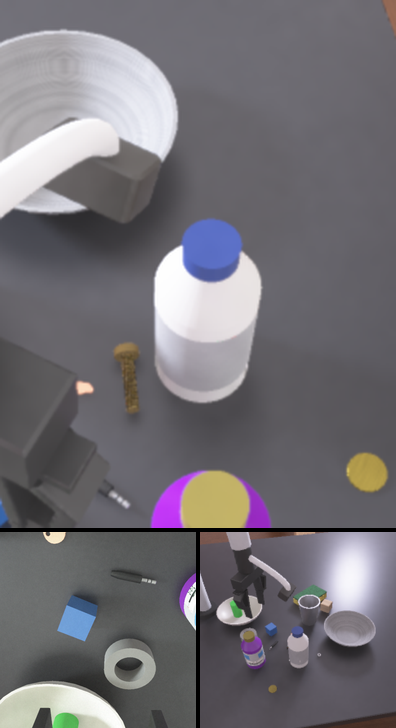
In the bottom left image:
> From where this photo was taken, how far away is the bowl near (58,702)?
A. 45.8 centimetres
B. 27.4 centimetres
B
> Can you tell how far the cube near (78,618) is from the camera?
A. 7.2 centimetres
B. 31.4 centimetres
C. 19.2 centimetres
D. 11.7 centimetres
C
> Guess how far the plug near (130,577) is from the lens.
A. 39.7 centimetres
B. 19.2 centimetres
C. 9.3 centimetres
B
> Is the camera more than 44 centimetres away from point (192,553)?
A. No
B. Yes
A
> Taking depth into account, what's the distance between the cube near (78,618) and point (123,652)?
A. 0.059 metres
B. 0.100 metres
A
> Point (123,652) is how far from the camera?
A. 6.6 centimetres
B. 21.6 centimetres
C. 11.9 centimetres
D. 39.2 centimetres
B
